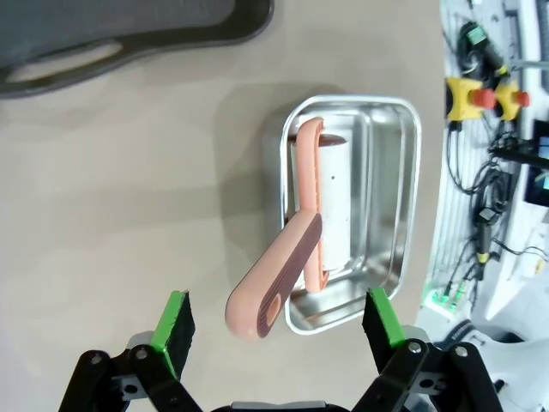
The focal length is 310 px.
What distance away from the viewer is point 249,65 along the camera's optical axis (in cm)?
21.5

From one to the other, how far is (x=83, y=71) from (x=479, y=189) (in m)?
0.79

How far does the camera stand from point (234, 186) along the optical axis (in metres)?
0.24

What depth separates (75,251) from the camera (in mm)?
199

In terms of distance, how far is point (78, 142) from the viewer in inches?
7.11

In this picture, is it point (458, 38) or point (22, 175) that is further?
point (458, 38)

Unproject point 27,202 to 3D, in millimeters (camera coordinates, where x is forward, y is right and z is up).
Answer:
(174, -176, 6)

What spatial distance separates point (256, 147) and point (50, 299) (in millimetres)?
209

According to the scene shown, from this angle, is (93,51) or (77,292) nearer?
(93,51)

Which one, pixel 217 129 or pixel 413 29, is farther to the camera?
pixel 413 29

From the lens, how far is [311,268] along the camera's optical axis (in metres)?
0.23

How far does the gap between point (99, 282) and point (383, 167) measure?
0.26 meters

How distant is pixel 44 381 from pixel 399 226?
14.66 inches

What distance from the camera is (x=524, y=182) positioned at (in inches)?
27.56

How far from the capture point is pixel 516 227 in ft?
2.48

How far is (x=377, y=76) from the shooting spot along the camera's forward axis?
10.45 inches

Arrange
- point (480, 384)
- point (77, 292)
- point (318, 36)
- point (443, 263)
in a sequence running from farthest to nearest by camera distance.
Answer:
point (443, 263)
point (318, 36)
point (77, 292)
point (480, 384)

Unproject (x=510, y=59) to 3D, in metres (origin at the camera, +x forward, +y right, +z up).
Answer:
(0.595, 0.644, 0.410)

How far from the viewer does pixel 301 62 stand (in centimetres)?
23.1

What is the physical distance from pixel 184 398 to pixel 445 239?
705mm

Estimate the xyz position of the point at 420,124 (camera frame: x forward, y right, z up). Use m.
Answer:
(0.306, 0.161, 0.095)

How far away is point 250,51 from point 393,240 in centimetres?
20.7

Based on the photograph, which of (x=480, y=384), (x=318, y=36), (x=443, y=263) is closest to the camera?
(x=480, y=384)
